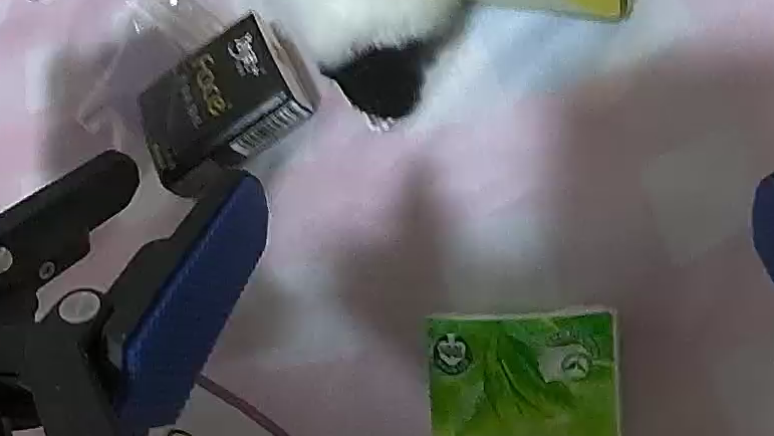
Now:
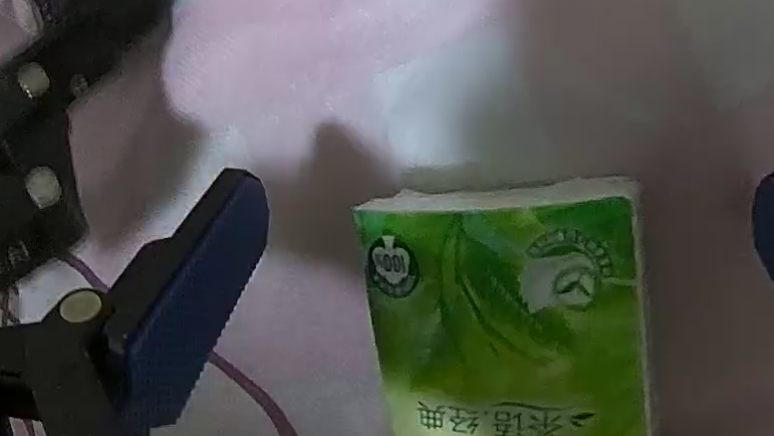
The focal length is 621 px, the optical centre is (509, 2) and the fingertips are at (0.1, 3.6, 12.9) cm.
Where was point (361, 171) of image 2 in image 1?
[426, 296]
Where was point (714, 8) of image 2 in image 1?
[674, 199]
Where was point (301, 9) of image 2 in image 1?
[386, 182]
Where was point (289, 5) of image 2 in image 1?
[377, 178]
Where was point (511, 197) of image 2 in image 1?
[534, 314]
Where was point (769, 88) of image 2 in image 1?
[710, 251]
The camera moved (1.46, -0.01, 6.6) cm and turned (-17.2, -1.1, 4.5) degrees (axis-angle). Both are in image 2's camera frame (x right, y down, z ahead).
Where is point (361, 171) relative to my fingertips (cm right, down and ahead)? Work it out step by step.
Match in image 1: (426, 296)
Lens distortion: large, but it mostly cancels out here
Without the rotation = (426, 296) rotated by (17.2, 1.1, -4.5) degrees = (459, 95)
Shift in x = 459 - 361 = 98 px
Pixels from centre = 459 - 509 = -50 px
Depth = (focal length · move right - pixels from centre · move ahead) / shift = (621 · 1.46 - (-50) · 6.6) / 98 = (906.66 - (-330)) / 98 = 1236.66 / 98 = 12.6 cm
Right of the camera ≈ -3.2 cm
Down from the camera ≈ 3.6 cm
From the fingertips = (right, down, depth) - fingertips = (-3.2, 3.6, 12.6) - (0.1, 3.6, 12.9) = (-3.3, 0.0, -0.3) cm
If I closed now, would that point be between the fingertips? maybe
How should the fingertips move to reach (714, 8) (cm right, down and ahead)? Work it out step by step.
Match in image 1: (674, 199)
Lens distortion: too large to triangulate
Depth ≈ 12.0 cm
Right of the camera = (x - centre x) · depth / focal length = (714 - 509) · 12.0 / 621 = 4.0 cm
Down from the camera = (y - centre y) · depth / focal length = (8 - 2) · 12.0 / 621 = 0.1 cm
From the fingertips = (right, down, depth) - fingertips = (4.0, 0.1, 12.0) - (0.1, 3.6, 12.9) = (3.9, -3.5, -0.9) cm
If I closed now, would that point be between the fingertips? no
